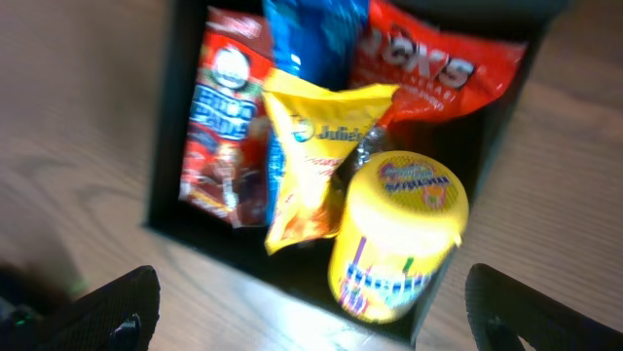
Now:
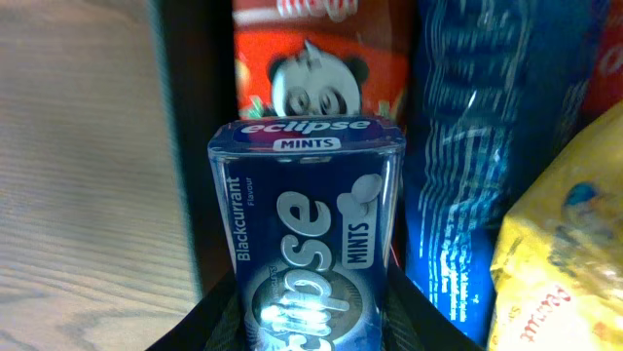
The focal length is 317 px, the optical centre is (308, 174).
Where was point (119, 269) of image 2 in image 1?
[124, 160]
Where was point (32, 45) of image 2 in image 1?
[122, 13]
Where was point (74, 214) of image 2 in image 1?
[110, 116]
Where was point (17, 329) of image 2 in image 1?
[51, 185]
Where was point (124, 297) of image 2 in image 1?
[121, 180]
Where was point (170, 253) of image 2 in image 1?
hidden
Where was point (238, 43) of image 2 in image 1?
[207, 38]
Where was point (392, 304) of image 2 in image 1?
on the gripper
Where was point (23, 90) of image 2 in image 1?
[109, 36]
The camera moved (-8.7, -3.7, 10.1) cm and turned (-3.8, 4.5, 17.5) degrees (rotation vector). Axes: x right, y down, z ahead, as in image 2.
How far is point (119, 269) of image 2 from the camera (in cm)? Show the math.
Match in image 1: (124, 160)
Lens distortion: small
Corrected for the turn = (124, 160) rotated by (3.8, -4.5, -17.5) degrees = (91, 201)
Shift in y = 201 - 269 = -68 px
Pixels from centre = 201 - 174 = 27 px
Depth = (focal length · move down - pixels from centre · move ahead) / shift = (317 · (-3.7) - 27 · 10.1) / (-68) = (-1172.9 - 272.7) / (-68) = -1445.6 / (-68) = 21.3 cm
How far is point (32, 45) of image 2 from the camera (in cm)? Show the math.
Match in image 1: (122, 13)
Lens distortion: small
Corrected for the turn = (122, 13) rotated by (3.8, -4.5, -17.5) degrees = (33, 50)
Shift in y = 50 - 45 = 5 px, too small to triangulate
Depth by eye ≈ 16.6 cm
